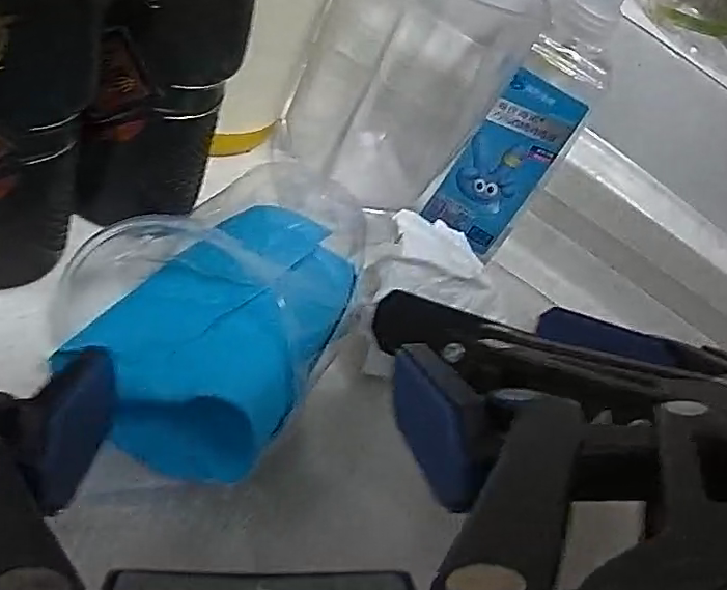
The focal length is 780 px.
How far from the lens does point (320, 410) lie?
23.5 centimetres

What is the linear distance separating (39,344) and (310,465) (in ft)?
0.282

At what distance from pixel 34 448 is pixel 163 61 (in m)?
0.143

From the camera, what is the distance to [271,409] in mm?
173

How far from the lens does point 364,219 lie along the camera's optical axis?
24.7 centimetres

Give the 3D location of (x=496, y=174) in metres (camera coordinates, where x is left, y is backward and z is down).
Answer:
(-0.050, -0.282, -0.044)

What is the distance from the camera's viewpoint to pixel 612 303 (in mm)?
326

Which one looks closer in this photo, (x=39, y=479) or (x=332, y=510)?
(x=39, y=479)

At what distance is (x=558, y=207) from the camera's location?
0.314m

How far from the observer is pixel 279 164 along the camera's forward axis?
283 millimetres

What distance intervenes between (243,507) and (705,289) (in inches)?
8.46

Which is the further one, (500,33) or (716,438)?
(500,33)

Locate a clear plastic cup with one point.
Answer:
[221,359]

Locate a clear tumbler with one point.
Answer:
(409, 58)

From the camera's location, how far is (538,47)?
24.6cm

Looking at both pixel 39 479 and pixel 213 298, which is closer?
pixel 39 479

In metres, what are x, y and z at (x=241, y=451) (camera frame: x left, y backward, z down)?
(0.027, -0.172, 0.036)

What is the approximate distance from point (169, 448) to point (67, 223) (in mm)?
81

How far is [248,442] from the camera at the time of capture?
0.557 ft
